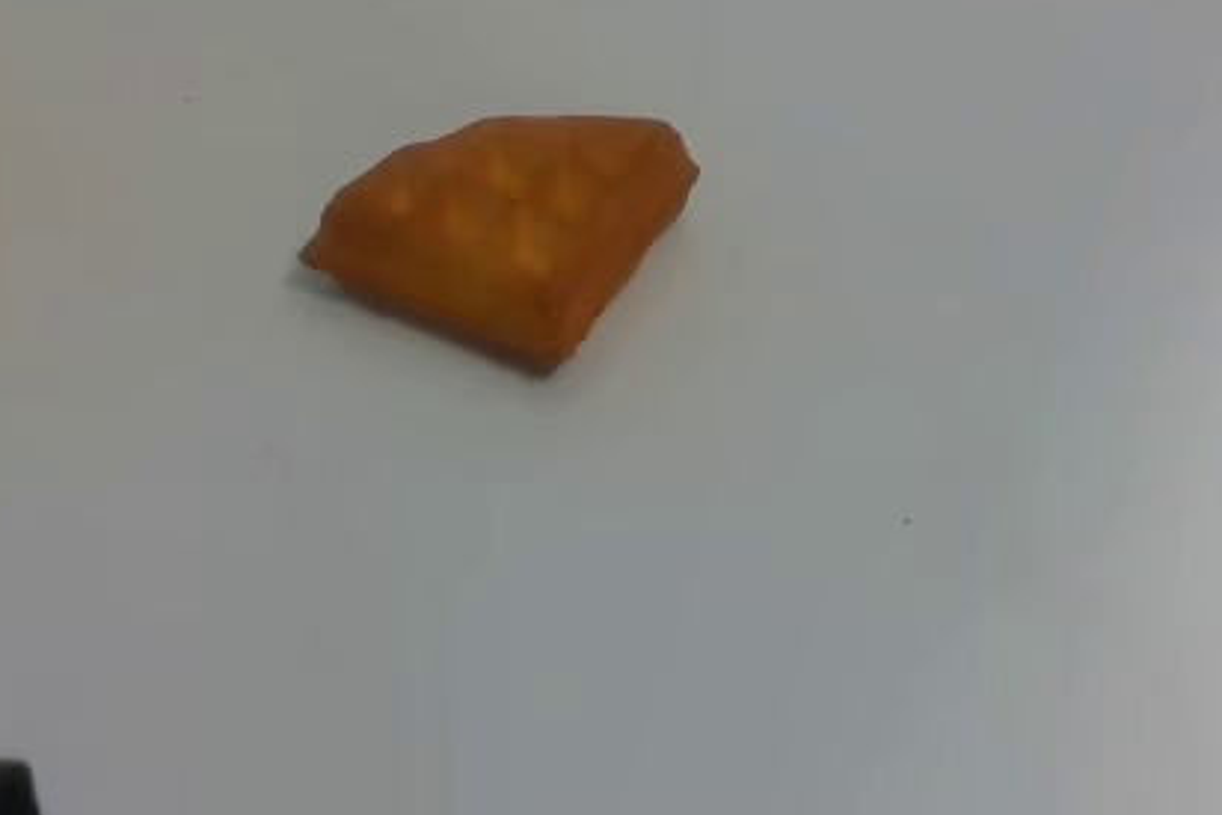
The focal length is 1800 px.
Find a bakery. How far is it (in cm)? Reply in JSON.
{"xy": [508, 238], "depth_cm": 49.3}
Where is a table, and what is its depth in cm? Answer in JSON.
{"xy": [1101, 496], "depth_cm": 48.6}
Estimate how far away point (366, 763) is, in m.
0.420
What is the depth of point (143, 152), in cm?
55.0
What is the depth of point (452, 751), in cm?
42.4
